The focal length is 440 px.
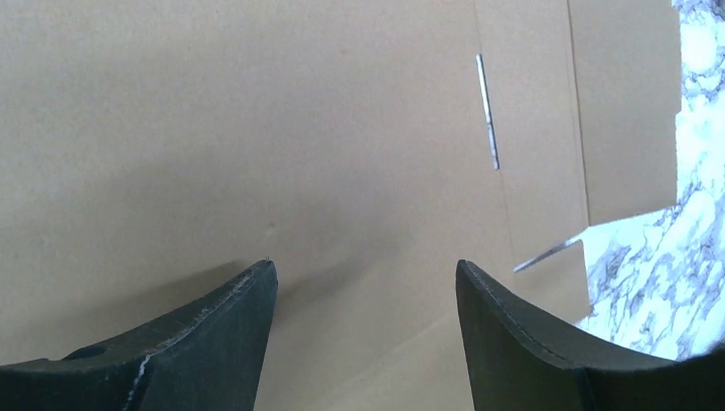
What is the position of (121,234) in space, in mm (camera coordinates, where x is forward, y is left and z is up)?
(139, 75, -9)

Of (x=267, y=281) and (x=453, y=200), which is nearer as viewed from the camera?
(x=267, y=281)

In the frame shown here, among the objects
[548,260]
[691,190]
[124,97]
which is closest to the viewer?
[124,97]

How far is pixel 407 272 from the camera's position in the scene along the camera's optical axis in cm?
20.4

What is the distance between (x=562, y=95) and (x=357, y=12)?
0.148m

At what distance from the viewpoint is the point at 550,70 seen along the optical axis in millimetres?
250

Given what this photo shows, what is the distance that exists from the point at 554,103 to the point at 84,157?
0.237 meters

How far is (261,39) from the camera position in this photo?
15.7cm

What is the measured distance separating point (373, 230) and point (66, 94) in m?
0.117

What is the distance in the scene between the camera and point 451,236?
218 millimetres

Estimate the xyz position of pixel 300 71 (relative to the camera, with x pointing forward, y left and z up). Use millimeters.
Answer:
(167, 23, 50)

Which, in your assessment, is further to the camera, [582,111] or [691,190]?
[691,190]

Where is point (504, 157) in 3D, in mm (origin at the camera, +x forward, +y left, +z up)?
(235, -78, 26)

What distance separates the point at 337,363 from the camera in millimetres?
187

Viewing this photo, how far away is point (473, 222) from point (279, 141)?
0.371 feet

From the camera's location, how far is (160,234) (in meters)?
0.145

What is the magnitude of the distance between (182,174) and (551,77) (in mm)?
210

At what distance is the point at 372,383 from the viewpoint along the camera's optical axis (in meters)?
0.199

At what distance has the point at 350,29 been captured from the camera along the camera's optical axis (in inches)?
6.95

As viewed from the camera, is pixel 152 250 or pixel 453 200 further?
pixel 453 200

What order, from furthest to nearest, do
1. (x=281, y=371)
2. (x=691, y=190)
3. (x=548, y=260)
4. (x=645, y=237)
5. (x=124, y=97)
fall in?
(x=691, y=190) > (x=645, y=237) > (x=548, y=260) > (x=281, y=371) > (x=124, y=97)

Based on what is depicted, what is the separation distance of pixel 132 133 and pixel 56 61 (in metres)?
0.026

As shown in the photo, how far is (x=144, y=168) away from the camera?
0.462ft
